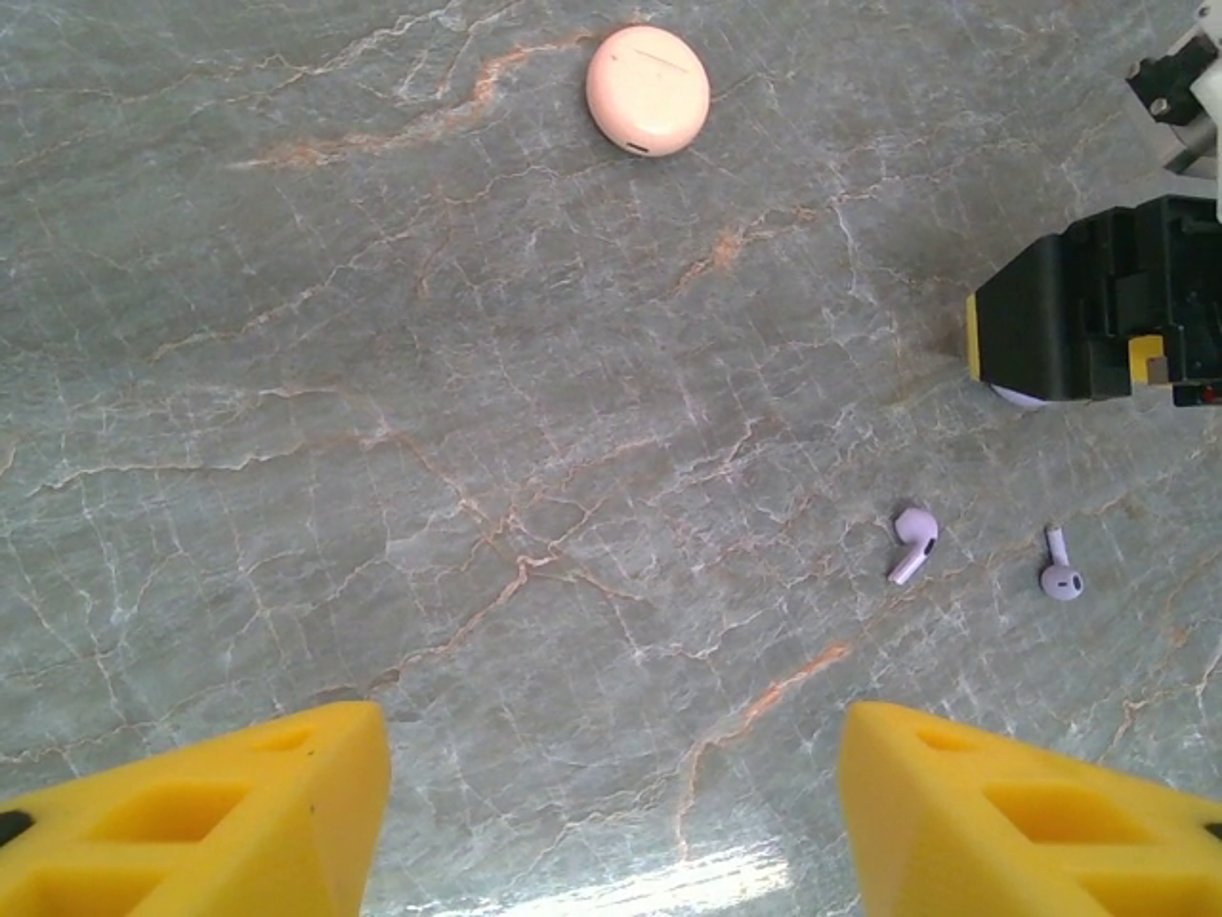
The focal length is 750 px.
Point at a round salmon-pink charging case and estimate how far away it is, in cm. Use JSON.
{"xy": [646, 88], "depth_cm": 28.5}
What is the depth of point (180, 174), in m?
0.247
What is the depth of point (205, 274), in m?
0.245
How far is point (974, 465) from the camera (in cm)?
33.4
